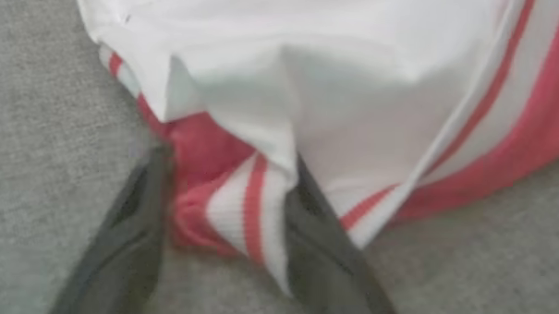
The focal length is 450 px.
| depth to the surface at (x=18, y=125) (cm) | 9.8 |
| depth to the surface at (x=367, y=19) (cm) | 12.1 |
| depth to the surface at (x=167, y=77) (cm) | 9.2 |
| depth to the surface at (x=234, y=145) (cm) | 9.9 |
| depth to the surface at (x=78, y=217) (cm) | 8.7 |
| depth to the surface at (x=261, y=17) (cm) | 12.6 |
